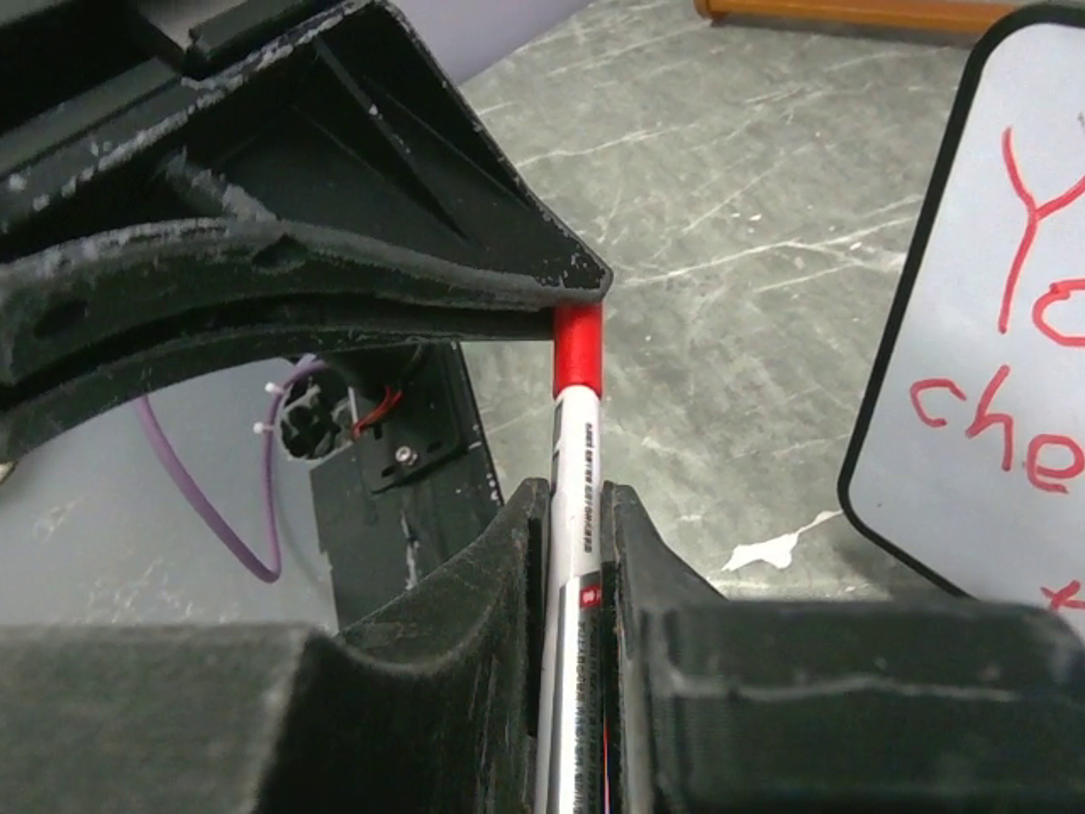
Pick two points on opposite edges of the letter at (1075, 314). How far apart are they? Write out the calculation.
Physical size ≈ 2.1 cm
Opposite edges: (1075, 280), (1075, 346)
Apparent size = 346 - 280 = 66 px
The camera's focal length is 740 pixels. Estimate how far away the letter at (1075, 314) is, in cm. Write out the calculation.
Distance from the camera = focal length × physical size / apparent size = 740 × 2.1 / 66 = 23.5 cm
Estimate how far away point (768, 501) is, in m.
0.37
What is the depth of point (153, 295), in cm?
11.0
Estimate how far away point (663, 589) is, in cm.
8.8
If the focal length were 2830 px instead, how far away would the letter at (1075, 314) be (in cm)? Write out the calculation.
Distance from the camera = focal length × physical size / apparent size = 2830 × 2.1 / 66 = 90.0 cm
